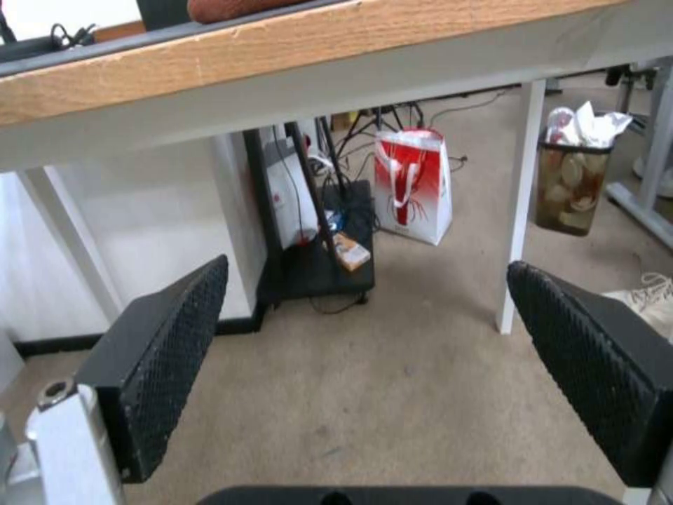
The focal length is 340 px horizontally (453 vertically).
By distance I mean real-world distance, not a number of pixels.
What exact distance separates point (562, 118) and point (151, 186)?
1477 millimetres

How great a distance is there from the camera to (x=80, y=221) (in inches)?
42.09

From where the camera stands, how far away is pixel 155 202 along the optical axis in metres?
1.03

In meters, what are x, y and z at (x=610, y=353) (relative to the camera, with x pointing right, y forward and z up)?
(0.064, 0.080, -0.017)

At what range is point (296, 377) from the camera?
1018 mm

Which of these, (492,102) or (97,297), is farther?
(492,102)

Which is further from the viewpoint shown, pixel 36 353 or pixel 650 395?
pixel 36 353

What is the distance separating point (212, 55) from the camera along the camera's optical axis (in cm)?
20.9

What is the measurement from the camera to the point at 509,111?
2171 millimetres

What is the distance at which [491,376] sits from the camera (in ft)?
2.99

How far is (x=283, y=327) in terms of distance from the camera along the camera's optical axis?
3.850 feet

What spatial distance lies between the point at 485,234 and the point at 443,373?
0.58m

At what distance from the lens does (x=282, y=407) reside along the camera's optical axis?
955 mm

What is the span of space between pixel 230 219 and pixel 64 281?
628 millimetres

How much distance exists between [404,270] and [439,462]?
1.896 ft

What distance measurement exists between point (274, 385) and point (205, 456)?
0.23 metres

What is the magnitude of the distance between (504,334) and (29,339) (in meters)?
1.69

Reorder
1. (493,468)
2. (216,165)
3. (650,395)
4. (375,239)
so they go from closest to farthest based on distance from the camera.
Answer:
(650,395), (493,468), (216,165), (375,239)

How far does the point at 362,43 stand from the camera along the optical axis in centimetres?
20.2

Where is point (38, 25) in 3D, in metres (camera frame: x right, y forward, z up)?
(-0.749, 0.856, 0.432)

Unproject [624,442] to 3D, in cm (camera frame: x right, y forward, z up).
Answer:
(6.5, 7.8, -3.2)

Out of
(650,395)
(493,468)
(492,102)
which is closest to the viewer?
(650,395)
